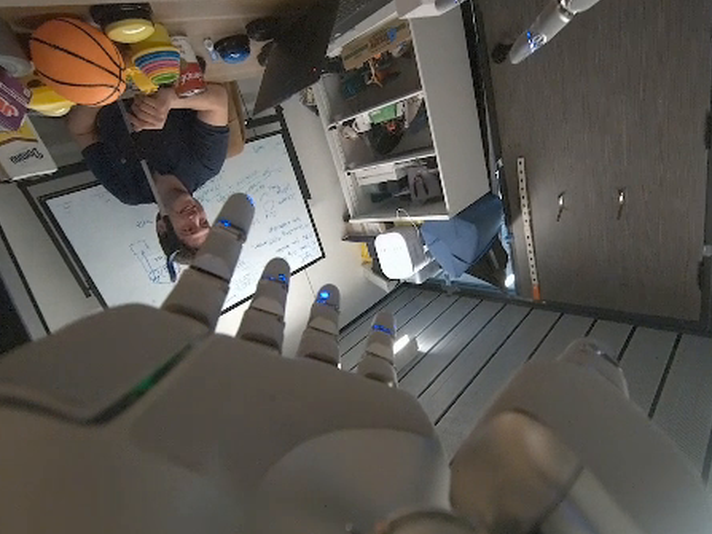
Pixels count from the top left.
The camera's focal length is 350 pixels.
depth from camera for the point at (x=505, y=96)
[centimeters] The point at (x=505, y=96) sits 180.1 cm from the camera.
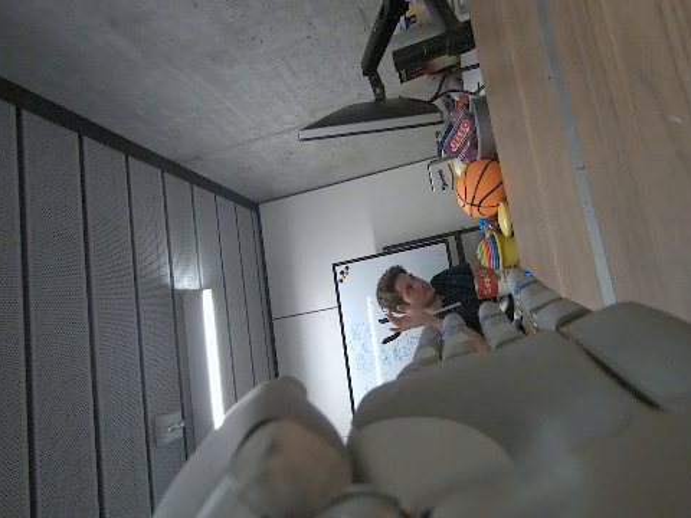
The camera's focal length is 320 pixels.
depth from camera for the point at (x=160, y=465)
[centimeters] The point at (x=160, y=465) sits 152.7 cm from the camera.
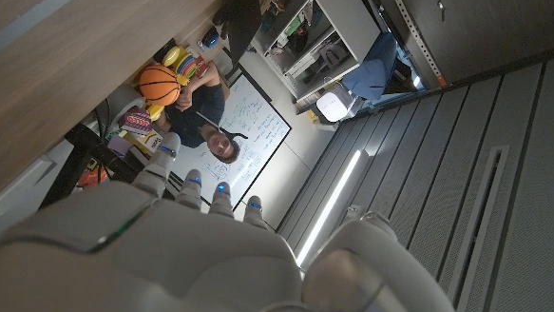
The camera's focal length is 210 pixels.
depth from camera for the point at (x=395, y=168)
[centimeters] The point at (x=395, y=168) sits 181.7 cm from the camera.
